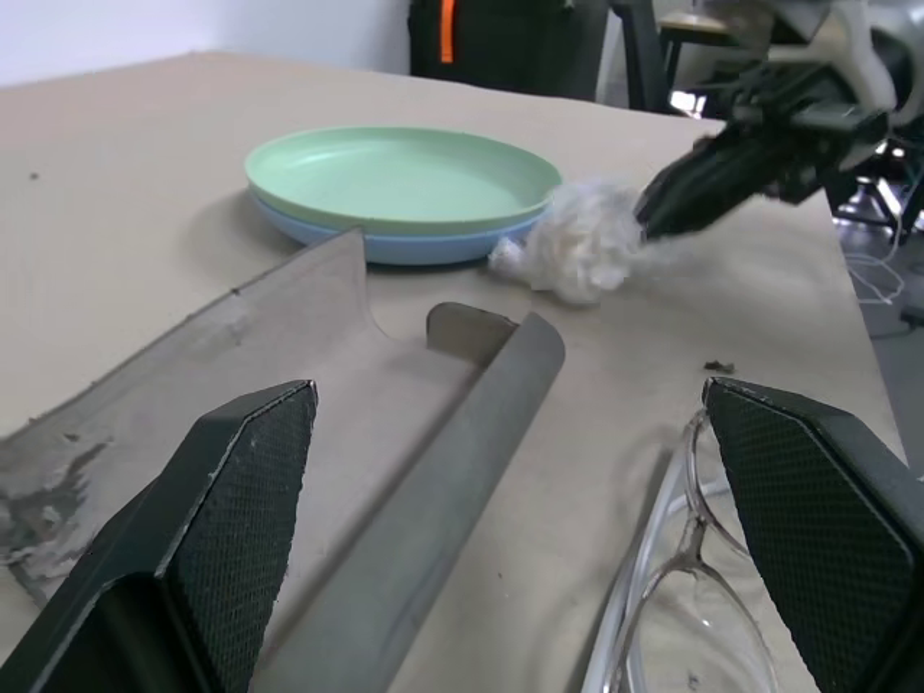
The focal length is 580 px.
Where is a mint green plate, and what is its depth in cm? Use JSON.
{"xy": [438, 186], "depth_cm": 39.2}
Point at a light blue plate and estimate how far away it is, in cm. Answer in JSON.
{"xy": [419, 251], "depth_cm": 28.9}
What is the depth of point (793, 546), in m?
0.07
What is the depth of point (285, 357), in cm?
20.9
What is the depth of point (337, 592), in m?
0.12
